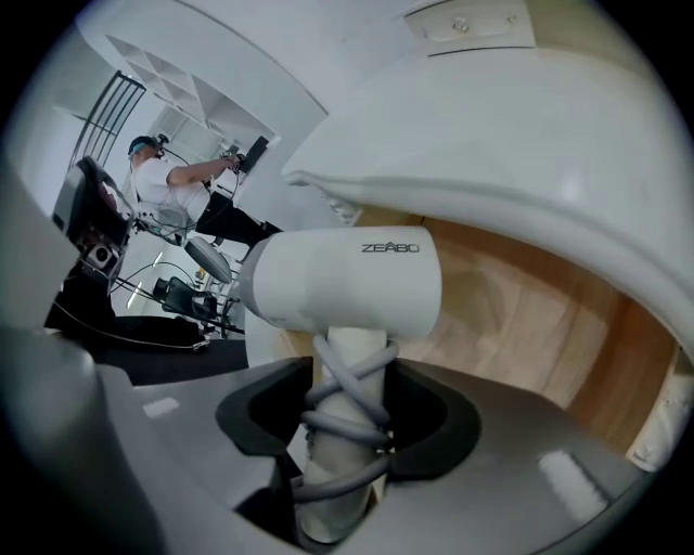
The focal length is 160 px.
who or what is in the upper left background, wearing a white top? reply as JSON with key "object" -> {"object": "person"}
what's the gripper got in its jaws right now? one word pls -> hairdryer
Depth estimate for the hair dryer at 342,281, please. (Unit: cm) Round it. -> 8 centimeters
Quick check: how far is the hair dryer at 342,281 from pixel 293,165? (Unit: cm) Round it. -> 22 centimeters
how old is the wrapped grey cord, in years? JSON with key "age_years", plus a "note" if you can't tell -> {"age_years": null, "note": "can't tell the cord's age from a photo"}
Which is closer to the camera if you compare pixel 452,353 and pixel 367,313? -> pixel 367,313
